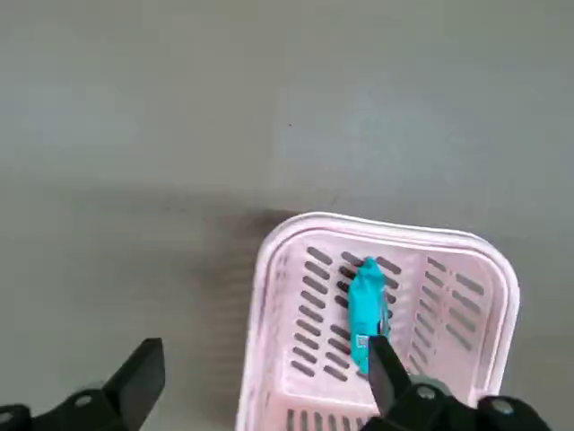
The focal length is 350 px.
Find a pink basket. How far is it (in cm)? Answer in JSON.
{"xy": [453, 291], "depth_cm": 32.6}
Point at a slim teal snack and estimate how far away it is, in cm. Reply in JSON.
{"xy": [368, 303], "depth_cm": 36.8}
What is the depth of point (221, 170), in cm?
40.5
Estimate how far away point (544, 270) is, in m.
0.41
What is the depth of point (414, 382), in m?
0.11
